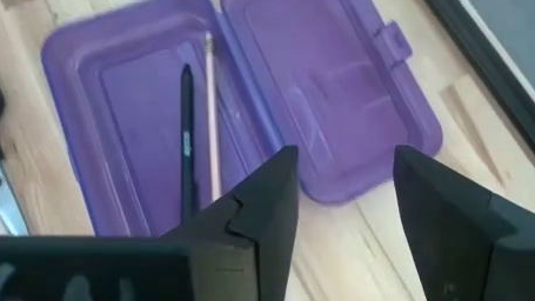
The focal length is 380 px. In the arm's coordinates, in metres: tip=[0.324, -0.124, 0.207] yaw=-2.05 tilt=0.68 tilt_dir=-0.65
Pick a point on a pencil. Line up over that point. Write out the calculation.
Pencil: at (213, 120)
Where the gripper would land: (287, 197)
Error right in the picture ≈ -0.064 m
Error up in the picture ≈ 0.063 m
Picture right, in the arm's axes = (cos(yaw), sin(yaw)) = (cos(-2.05), sin(-2.05)) = (-0.461, -0.887)
Picture up, in the arm's axes = (-sin(yaw), cos(yaw)) = (0.887, -0.461)
Move = error right · picture right + error up · picture up = -0.064 · (-0.461, -0.887) + 0.063 · (0.887, -0.461) = (0.085, 0.028) m
Goal = tip + move = (0.324, -0.124) + (0.085, 0.028) = (0.409, -0.096) m
Distance to move = √(0.085² + 0.028²) = 0.089 m
Already lined up (within 0.02 m)? 0.089 ≥ 0.02, so no
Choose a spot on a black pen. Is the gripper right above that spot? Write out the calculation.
Black pen: at (187, 145)
Where the gripper would land: (287, 197)
Error right in the picture ≈ -0.083 m
Error up in the picture ≈ 0.040 m
Picture right, in the arm's axes = (cos(yaw), sin(yaw)) = (cos(-2.05), sin(-2.05)) = (-0.461, -0.887)
Picture up, in the arm's axes = (-sin(yaw), cos(yaw)) = (0.887, -0.461)
Move = error right · picture right + error up · picture up = -0.083 · (-0.461, -0.887) + 0.040 · (0.887, -0.461) = (0.074, 0.055) m
Goal = tip + move = (0.324, -0.124) + (0.074, 0.055) = (0.398, -0.069) m
Distance to move = √(0.074² + 0.055²) = 0.092 m
Lined up (within 0.02 m)? 0.092 ≥ 0.02, so no
